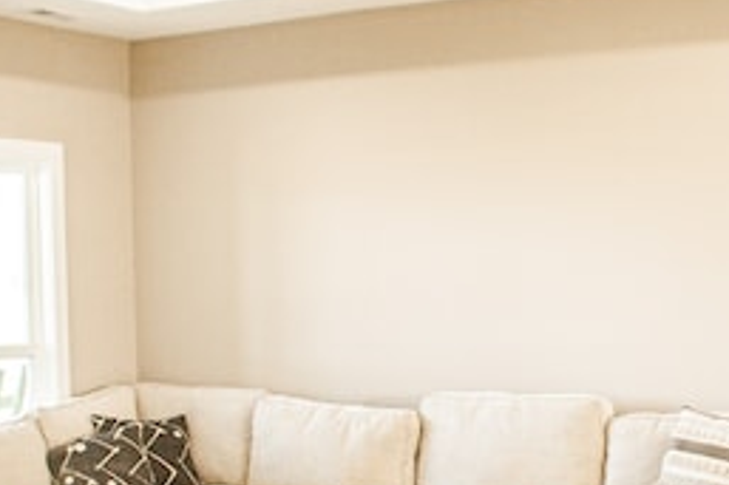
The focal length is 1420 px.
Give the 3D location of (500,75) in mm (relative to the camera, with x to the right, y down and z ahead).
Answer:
(589, -721, 6118)

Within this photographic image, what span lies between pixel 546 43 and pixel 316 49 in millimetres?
1198

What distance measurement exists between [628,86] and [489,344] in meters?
1.27

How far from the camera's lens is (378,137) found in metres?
6.47

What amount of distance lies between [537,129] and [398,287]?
986 mm

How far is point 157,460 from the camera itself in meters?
6.23

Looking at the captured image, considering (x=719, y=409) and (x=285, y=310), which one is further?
(x=285, y=310)

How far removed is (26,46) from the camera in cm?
672

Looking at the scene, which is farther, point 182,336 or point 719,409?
point 182,336

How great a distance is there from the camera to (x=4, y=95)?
21.7 ft

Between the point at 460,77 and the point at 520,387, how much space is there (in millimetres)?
1375

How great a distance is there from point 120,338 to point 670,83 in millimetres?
3063

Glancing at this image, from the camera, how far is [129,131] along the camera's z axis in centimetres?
726

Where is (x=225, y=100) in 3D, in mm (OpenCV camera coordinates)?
(-657, -677, 6955)

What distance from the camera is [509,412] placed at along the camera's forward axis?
19.0ft

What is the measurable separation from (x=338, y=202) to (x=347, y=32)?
2.55 feet

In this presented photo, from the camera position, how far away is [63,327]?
683 centimetres

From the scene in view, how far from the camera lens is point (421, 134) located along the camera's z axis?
6339 millimetres

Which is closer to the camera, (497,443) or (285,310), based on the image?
(497,443)

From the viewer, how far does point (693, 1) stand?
5.64 meters

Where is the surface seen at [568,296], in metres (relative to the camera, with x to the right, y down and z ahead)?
(0.86, 0.23, 5.94)
